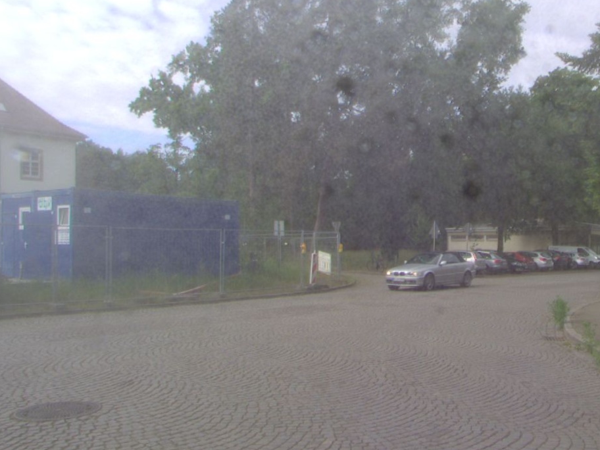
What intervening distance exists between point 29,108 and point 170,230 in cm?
3549

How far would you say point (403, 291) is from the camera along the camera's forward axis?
22.6 meters

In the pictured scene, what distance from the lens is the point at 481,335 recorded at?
38.6ft

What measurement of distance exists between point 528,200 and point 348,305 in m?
36.8

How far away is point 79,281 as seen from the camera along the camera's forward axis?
2031cm

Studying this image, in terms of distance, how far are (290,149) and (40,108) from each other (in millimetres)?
23851

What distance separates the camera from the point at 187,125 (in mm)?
73363

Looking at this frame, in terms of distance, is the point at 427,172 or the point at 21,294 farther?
the point at 427,172

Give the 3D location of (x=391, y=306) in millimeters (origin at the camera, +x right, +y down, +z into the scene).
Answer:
(2414, 2073, 16775)

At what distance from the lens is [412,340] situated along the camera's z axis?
35.4 feet

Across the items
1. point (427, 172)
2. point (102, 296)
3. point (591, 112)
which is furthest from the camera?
point (427, 172)

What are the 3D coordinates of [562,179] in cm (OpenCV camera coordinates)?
(2468, -422, 5782)

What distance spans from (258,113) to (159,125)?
3194 cm

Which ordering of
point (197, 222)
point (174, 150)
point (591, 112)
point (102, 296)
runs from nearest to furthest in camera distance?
point (591, 112) < point (102, 296) < point (197, 222) < point (174, 150)

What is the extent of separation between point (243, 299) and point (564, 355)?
470 inches

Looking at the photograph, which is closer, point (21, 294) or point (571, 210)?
point (21, 294)

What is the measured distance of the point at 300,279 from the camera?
85.0ft

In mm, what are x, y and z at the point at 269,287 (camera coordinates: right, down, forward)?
(-926, 1969, 21527)

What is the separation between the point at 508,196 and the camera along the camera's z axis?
161ft

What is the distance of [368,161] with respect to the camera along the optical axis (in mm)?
44989

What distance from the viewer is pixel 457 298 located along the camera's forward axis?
1961cm

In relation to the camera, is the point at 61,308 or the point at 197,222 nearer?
the point at 61,308

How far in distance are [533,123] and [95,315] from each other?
52065 mm
